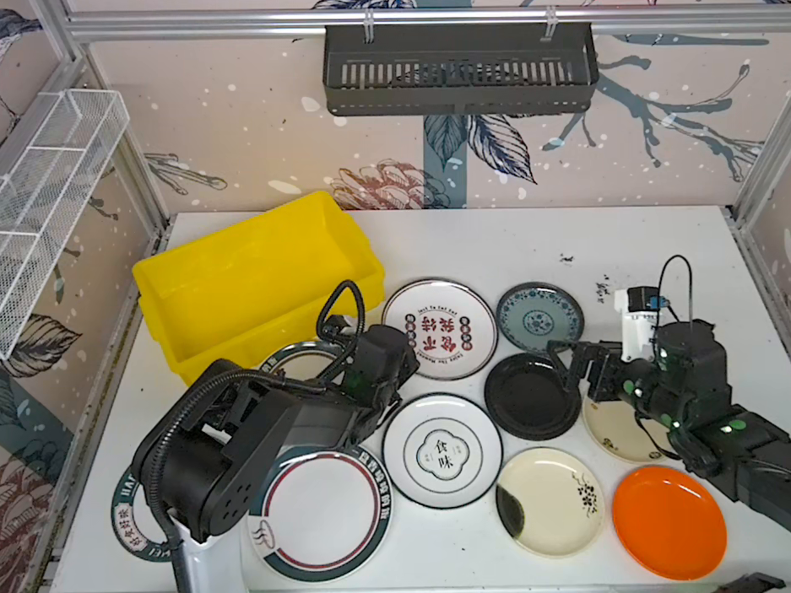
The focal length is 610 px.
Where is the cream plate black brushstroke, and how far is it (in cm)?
(549, 503), 86.6 cm
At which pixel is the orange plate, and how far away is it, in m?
(672, 523), 0.839 m
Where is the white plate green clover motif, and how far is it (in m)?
(441, 452), 0.912 m
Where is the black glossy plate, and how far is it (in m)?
(523, 397), 0.968 m
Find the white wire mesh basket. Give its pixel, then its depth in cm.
(46, 174), 87.3 cm
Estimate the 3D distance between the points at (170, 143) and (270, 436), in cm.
83.8
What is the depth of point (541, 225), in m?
1.24
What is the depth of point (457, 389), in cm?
98.7
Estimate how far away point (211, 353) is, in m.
0.93
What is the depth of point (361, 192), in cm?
125.9
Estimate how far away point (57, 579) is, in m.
0.81
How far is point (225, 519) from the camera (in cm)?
50.6
